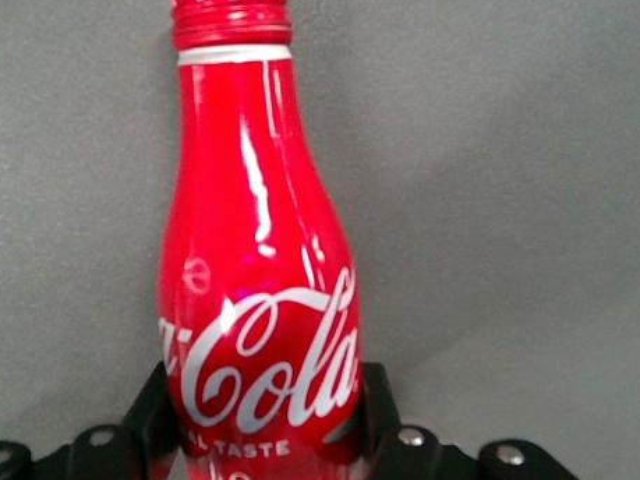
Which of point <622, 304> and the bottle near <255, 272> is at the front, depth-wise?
Between point <622, 304> and the bottle near <255, 272>, the lens is nearest to the bottle near <255, 272>.

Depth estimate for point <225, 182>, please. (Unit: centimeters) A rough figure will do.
From the viewpoint of this photo, point <225, 182> is 10 cm away.

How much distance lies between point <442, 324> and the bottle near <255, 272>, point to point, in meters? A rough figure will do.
The real-world distance between point <442, 324> and the bottle near <255, 272> is approximately 0.09 m.

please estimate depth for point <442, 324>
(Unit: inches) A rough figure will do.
The estimated depth of point <442, 324> from the camera is 7 in.

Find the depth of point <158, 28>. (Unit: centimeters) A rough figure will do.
Relative to the camera, point <158, 28> sits at a depth of 14 cm.

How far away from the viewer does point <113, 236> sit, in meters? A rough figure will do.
In camera coordinates, point <113, 236> has a depth of 0.15 m.

